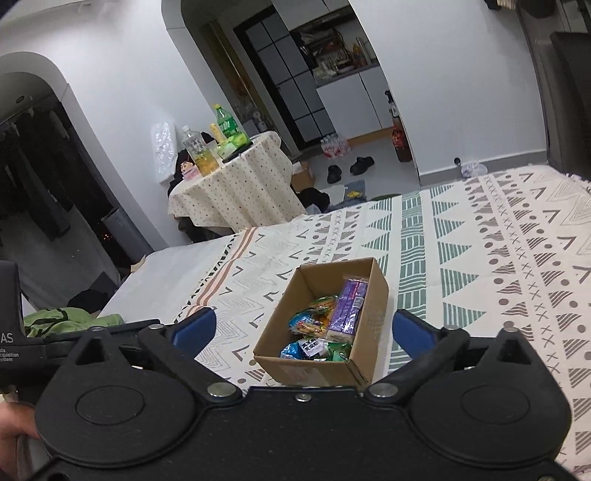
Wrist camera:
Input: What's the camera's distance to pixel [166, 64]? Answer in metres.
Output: Maybe 1.492 metres.
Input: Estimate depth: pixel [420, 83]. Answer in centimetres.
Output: The camera is 122.1 centimetres from pixel [420, 83].
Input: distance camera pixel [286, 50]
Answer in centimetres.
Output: Estimated at 272.5 centimetres.
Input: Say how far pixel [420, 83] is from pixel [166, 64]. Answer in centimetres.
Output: Best guess: 169.3 centimetres.
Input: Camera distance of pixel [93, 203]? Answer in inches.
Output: Roughly 85.2 inches from the viewpoint.
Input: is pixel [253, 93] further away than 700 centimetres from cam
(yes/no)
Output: No
